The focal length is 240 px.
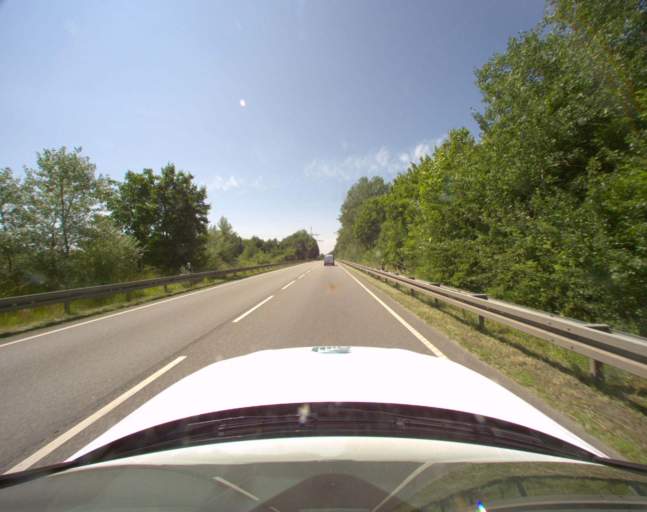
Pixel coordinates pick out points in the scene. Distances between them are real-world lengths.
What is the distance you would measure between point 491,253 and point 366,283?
6933 mm

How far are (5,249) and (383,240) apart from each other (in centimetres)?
2645

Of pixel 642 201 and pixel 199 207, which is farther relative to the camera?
pixel 199 207

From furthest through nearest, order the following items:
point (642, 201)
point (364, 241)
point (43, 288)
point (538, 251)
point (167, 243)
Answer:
point (364, 241) → point (167, 243) → point (43, 288) → point (538, 251) → point (642, 201)

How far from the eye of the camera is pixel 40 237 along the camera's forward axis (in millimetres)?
9889

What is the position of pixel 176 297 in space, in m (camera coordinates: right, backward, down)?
(-6.06, -9.67, 1.70)

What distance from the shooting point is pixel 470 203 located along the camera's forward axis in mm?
8995

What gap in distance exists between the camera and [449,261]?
9.67 meters

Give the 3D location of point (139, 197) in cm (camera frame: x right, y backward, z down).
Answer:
(-1367, -1758, -410)

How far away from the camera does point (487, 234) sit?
7.78m

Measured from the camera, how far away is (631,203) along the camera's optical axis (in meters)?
4.04

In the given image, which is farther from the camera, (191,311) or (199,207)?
(199,207)

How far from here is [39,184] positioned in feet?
33.6

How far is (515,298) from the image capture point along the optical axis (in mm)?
5985

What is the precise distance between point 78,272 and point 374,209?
33486 millimetres

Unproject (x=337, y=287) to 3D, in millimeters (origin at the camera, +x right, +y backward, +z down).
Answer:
(468, -12005, 1610)

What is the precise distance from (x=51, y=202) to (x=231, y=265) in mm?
18177

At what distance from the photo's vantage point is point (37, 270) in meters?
9.95

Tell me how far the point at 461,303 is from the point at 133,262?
58.5 feet

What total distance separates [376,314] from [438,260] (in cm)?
607

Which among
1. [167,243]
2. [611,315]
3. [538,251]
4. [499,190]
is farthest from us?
[167,243]

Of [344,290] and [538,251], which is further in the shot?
[344,290]

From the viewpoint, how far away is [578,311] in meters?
5.36
